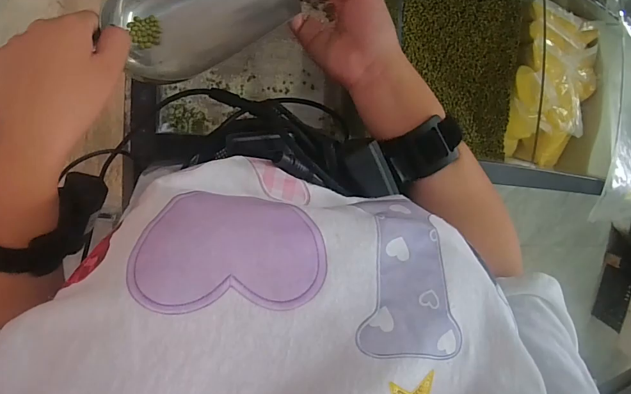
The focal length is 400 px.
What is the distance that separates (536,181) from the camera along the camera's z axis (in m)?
0.855

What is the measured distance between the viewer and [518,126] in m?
0.663

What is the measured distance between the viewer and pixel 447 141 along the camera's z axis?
0.924 feet

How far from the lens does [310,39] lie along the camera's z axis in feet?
1.018

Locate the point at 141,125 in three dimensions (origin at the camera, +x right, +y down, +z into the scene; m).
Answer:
(-0.190, -0.081, 0.400)

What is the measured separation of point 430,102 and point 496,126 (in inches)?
15.81

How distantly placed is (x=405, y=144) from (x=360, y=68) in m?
0.066

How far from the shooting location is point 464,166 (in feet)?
0.935

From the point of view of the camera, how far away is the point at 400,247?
178 mm

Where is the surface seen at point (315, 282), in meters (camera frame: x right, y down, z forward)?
(0.001, 0.035, 0.160)

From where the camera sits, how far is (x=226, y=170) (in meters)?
0.215

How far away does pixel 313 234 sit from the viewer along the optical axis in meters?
0.171

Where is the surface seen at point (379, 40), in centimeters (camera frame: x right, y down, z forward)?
(5.5, -11.7, 28.5)

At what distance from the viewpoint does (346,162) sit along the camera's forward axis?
0.927ft

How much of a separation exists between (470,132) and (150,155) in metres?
0.500
